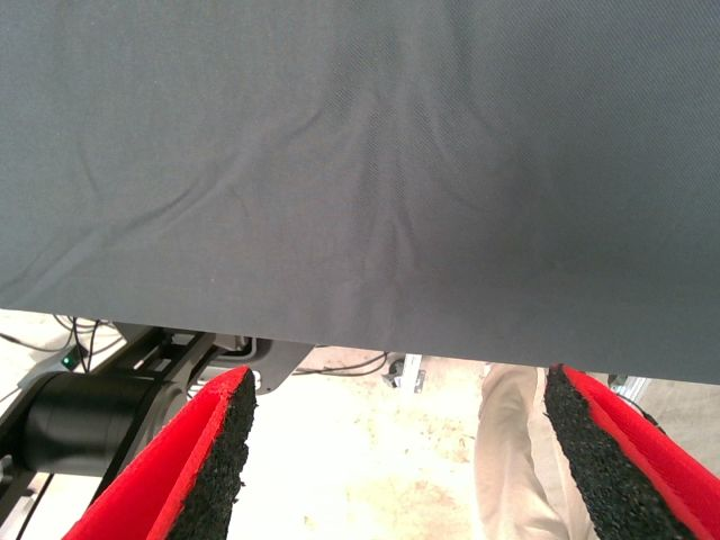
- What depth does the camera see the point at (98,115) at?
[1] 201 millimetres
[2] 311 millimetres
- [1]
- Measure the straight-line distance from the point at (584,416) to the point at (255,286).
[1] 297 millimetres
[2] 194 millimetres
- [2]
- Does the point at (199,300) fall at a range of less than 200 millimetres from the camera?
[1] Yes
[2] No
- [2]
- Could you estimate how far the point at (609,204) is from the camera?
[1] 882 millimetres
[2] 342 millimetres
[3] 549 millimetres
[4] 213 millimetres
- [4]
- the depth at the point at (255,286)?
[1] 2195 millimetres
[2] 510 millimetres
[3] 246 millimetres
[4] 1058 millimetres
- [3]
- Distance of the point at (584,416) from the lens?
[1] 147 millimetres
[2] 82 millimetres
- [2]
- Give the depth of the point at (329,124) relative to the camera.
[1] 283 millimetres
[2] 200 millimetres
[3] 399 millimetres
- [2]
